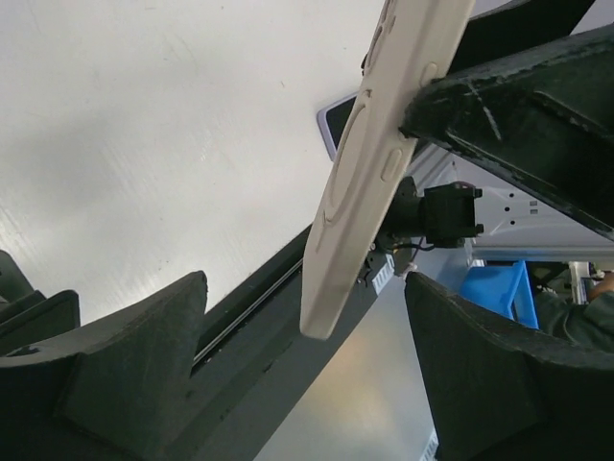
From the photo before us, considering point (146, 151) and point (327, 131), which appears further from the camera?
point (327, 131)

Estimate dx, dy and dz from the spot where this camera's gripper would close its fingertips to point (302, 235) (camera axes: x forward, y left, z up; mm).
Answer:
(326, 7, 18)

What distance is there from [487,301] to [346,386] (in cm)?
39.7

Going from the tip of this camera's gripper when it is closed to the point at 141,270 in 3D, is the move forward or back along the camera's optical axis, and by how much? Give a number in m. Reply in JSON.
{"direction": "forward", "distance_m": 0.173}

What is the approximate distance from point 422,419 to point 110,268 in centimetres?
62.5

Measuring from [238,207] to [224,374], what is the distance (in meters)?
0.17

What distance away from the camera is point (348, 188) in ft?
0.46

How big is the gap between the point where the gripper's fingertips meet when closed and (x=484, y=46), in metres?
0.13

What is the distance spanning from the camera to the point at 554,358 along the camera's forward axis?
0.211 ft

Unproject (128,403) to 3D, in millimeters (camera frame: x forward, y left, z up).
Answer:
(85, 41, -38)

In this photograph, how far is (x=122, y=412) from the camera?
0.08 m

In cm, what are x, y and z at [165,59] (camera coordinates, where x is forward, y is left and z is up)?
(34.1, 13.1, 16.2)

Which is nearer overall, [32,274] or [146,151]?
[32,274]

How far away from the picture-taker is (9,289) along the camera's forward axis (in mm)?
248

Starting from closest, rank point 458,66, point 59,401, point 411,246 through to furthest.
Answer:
point 59,401 < point 458,66 < point 411,246

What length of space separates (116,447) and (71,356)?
0.03 meters

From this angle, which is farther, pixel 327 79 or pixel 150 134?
pixel 327 79

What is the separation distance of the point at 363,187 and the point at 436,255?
0.67 meters

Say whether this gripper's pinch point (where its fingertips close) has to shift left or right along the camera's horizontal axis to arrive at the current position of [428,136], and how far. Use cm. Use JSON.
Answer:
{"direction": "right", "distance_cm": 3.8}

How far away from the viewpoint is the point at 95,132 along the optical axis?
296 millimetres

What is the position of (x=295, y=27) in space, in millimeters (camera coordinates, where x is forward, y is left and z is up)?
(468, 18, 262)

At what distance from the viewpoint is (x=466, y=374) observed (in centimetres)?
9.0

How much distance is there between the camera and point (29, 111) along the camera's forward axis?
0.868ft

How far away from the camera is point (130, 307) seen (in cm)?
10.4

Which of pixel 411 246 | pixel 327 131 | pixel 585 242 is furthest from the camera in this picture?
pixel 585 242

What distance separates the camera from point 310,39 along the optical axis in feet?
1.61
